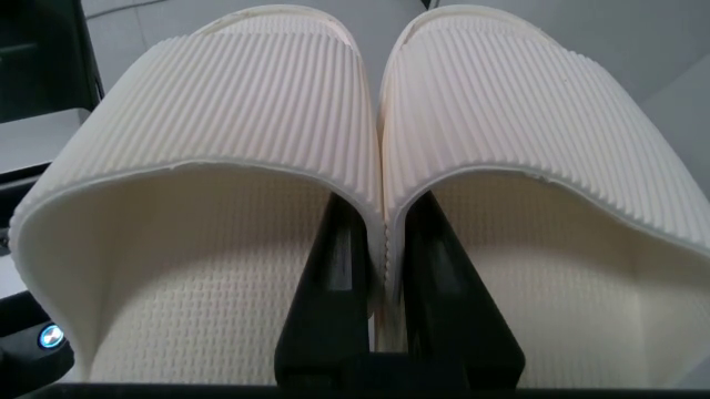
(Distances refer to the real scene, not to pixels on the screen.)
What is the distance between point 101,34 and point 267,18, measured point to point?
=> Roughly 90.8 cm.
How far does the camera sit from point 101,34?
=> It's about 83.6 cm away.
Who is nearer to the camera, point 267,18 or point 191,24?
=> Point 267,18 is in front.
